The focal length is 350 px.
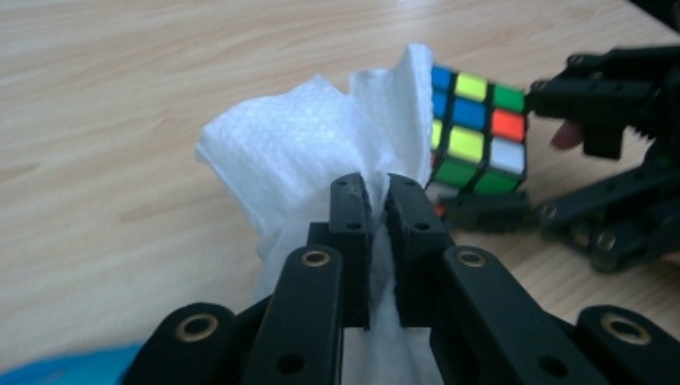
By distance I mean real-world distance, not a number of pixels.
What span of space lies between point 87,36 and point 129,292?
0.209 meters

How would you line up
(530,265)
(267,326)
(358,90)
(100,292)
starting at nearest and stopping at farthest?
(267,326)
(358,90)
(100,292)
(530,265)

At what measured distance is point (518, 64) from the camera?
0.299 m

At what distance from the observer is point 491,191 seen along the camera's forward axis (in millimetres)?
156

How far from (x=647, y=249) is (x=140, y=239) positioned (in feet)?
0.735

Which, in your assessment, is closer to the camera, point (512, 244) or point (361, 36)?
point (512, 244)

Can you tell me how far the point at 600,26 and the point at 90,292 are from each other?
0.477 meters

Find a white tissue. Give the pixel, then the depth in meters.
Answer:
(297,151), 0.111 meters

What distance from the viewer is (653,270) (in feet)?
0.673

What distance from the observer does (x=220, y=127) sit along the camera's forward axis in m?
0.112

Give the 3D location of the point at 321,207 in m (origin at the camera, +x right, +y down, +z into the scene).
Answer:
(-0.006, 0.005, 0.109)

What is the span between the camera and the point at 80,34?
10.22 inches

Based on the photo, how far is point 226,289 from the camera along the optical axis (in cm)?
17.2

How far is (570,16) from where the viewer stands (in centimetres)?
35.3

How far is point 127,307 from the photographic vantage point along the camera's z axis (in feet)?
0.535

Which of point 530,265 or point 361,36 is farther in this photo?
point 361,36

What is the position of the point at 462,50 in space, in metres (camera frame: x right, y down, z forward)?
(0.107, -0.124, 0.301)

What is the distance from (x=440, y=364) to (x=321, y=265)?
1.30 inches
